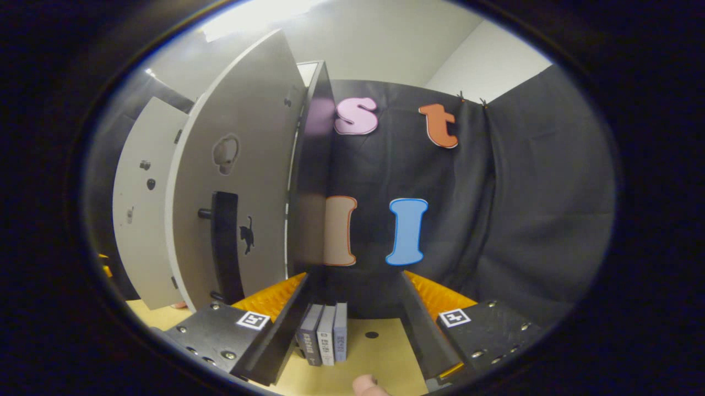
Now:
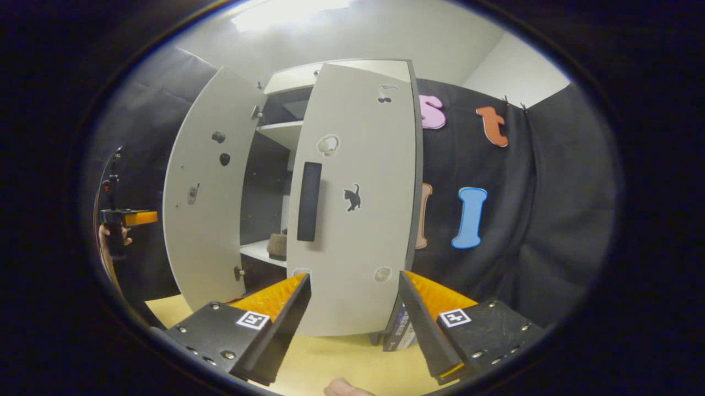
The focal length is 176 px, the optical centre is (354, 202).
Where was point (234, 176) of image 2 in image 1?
[160, 199]
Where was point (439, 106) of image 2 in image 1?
[373, 109]
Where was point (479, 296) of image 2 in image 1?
hidden
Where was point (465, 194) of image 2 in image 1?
[398, 206]
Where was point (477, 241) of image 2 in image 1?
[418, 256]
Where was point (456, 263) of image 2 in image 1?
[393, 281]
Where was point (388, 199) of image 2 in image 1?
hidden
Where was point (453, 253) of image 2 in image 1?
[388, 270]
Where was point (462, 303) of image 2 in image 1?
on the gripper
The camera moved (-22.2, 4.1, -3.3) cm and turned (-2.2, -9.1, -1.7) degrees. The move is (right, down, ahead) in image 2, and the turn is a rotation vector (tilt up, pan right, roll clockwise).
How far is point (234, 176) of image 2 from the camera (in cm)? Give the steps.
In image 1: (160, 199)
Lens distortion: too large to triangulate
Depth by eye ≈ 43.1 cm
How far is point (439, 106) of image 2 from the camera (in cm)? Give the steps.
In image 1: (373, 109)
Lens distortion: too large to triangulate
Depth by eye ≈ 68.7 cm
